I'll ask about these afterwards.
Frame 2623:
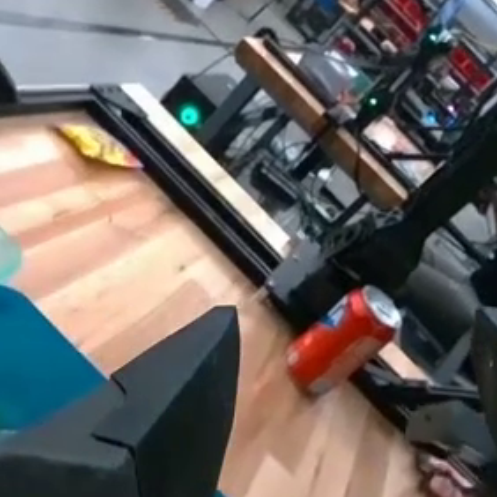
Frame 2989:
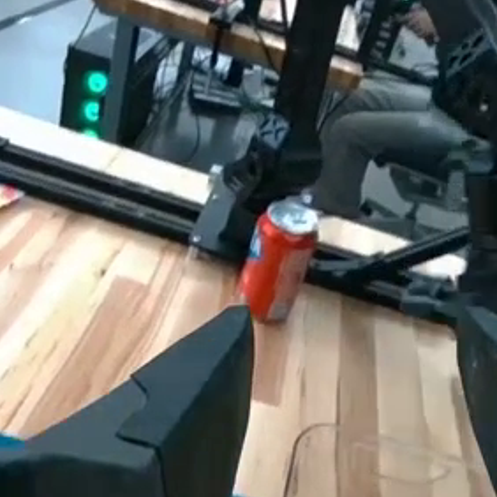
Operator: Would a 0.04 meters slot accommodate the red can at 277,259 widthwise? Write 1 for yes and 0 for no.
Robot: 0
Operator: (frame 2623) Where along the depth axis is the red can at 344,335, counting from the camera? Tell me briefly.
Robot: 0.579 meters.
